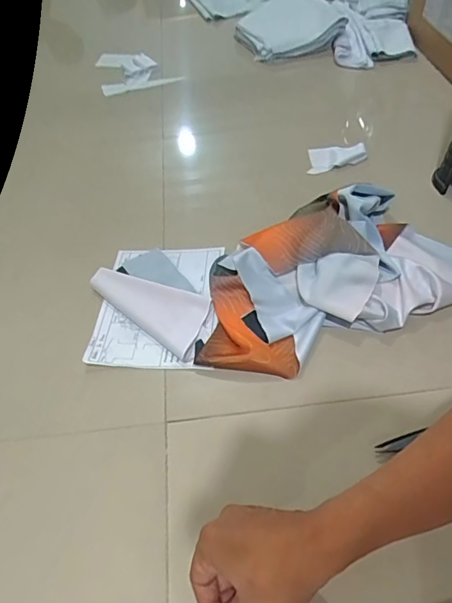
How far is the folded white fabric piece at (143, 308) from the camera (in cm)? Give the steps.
Endpoints: (99, 268), (194, 342)
True size: about 16.4 cm
Apparent size = sqrt((194 - 99)^2 + (342 - 268)^2) = 120 px
Focal length: about 470 px
Distance from the camera = focal length * true size / apparent size = 470 * 16.4 / 120 = 64.2 cm
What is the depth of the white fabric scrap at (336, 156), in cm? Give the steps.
Endpoints: (309, 162), (367, 154)
True size: about 10.2 cm
Apparent size = sqrt((367 - 309)^2 + (162 - 154)^2) = 59 px
Distance from the camera = focal length * true size / apparent size = 470 * 10.2 / 59 = 81.3 cm
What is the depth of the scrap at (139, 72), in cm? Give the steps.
Endpoints: (103, 94), (182, 77)
True size: about 19.3 cm
Apparent size = sqrt((182 - 103)^2 + (94 - 77)^2) = 81 px
Distance from the camera = focal length * true size / apparent size = 470 * 19.3 / 81 = 112.0 cm
